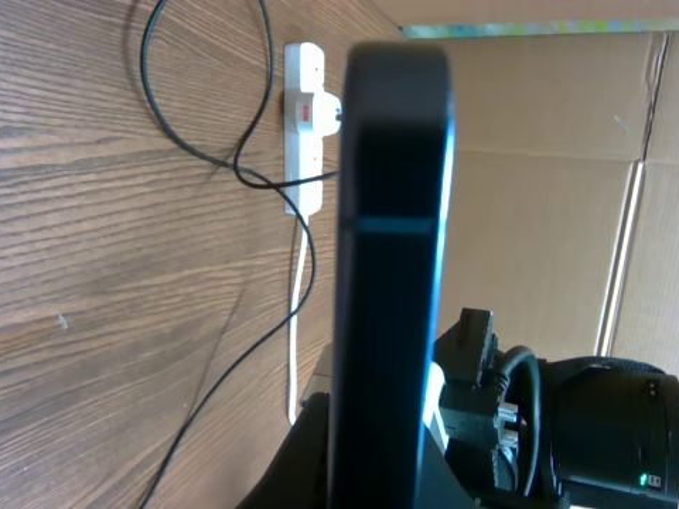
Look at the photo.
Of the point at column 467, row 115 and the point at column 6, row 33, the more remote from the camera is the point at column 467, row 115.
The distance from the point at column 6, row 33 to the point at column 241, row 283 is 32 centimetres.
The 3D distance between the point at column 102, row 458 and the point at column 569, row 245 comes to 82 centimetres.
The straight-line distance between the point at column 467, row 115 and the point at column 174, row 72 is 66 centimetres.
